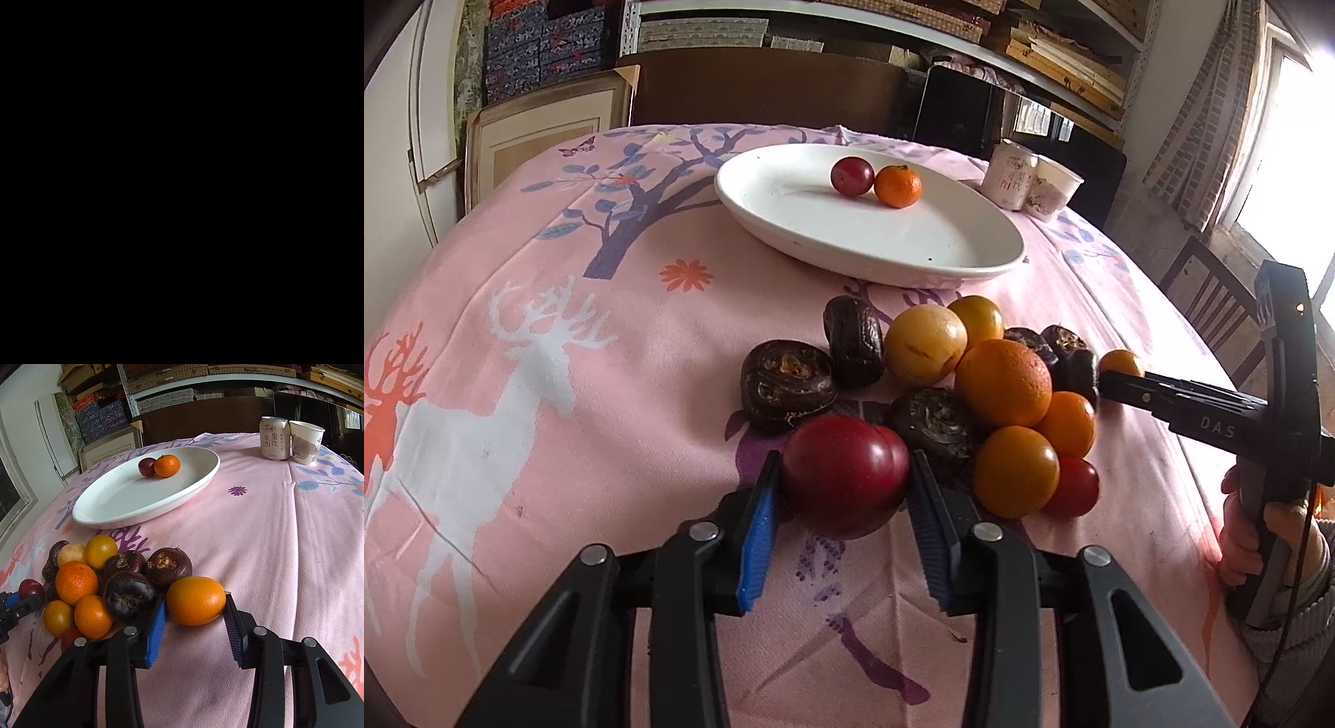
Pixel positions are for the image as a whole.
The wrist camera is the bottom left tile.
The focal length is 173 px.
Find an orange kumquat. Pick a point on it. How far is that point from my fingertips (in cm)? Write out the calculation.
Where the fingertips would meet: at (197, 602), depth ≈ 12.9 cm
Orange kumquat: at (196, 600), depth ≈ 10.4 cm
Ahead = object depth - fingertip depth = 10.4 - 12.9 = -2.5 cm
Right of the fingertips ≈ -0.1 cm
Down from the fingertips ≈ -0.8 cm
Straight-line distance = √(ahead² + right² + down²) = √((-2.5)² + (-0.1)² + (-0.8)²) = 2.6 cm
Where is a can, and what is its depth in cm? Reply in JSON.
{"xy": [274, 438], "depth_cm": 24.9}
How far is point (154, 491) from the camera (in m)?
0.255
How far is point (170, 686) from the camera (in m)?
0.094
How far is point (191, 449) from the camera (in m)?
0.297
